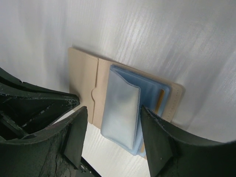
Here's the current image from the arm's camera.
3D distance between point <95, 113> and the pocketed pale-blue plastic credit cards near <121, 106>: 6 cm.
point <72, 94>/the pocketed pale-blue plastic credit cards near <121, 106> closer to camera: The pocketed pale-blue plastic credit cards near <121, 106>.
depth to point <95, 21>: 17 cm.
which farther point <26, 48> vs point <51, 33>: Point <26, 48>.
